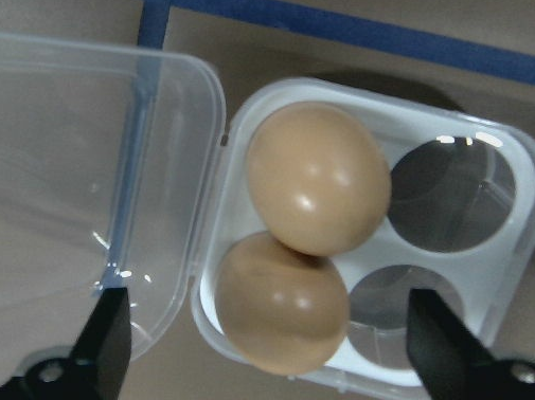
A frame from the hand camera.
the brown egg near (282,302) width (real):
0.04m
Distance (the egg tray near (475,272), the brown egg near (282,302)):
0.07m
